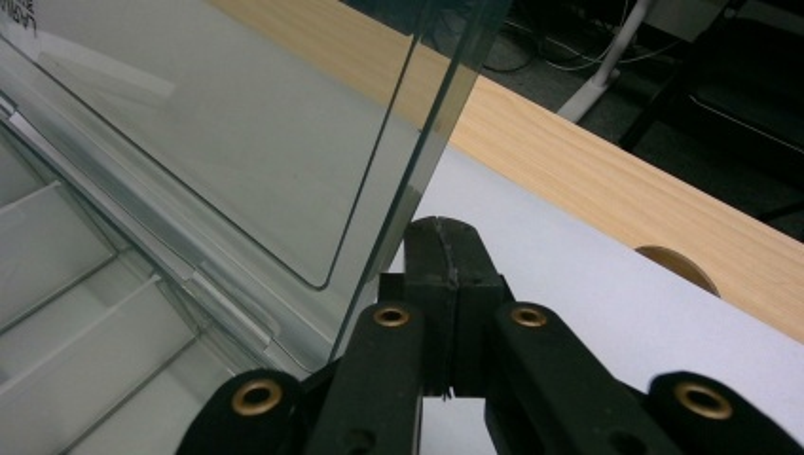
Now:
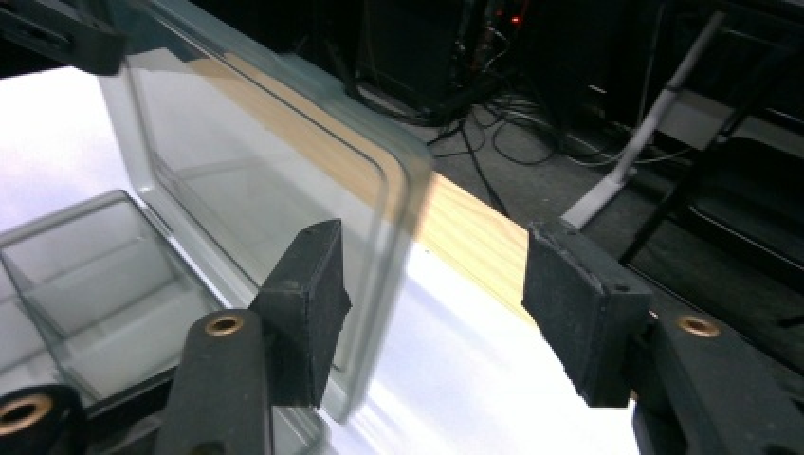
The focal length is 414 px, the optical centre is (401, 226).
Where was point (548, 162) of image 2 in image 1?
[527, 68]
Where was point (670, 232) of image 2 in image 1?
[657, 134]
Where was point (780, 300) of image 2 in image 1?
[760, 195]
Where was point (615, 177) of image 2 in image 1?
[597, 80]
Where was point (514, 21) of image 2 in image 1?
out of view
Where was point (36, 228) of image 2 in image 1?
out of view
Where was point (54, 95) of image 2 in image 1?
out of view
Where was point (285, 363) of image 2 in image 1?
on the gripper
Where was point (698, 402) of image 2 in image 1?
on the gripper
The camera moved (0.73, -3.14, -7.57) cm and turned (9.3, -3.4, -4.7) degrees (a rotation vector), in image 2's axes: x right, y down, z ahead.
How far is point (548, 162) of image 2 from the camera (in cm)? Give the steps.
Match in image 1: (527, 68)
Lens distortion: small
With the camera's turn undone = (527, 68) rotated by (-9.3, 3.4, 4.7) degrees = (558, 150)
Shift in y = 150 - 162 = -12 px
Pixels from centre = 150 - 226 = -76 px
Depth = (focal length · move down - pixels from centre · move ahead) / shift = (414 · (-3.14) - (-76) · (-7.57)) / (-12) = (-1299.96 - 575.32) / (-12) = -1875.28 / (-12) = 156.3 cm
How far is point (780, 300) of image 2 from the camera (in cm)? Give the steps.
Match in image 1: (760, 195)
Lens distortion: small
With the camera's turn undone = (760, 195) rotated by (-9.3, 3.4, 4.7) degrees = (807, 295)
Shift in x = 807 - 780 = 27 px
Pixels from centre = 807 - 401 = 406 px
Depth = (focal length · move right - pixels from centre · move ahead) / shift = (414 · 0.73 - 406 · (-7.57)) / 27 = (302.22 - (-3073.42)) / 27 = 3375.64 / 27 = 125.0 cm
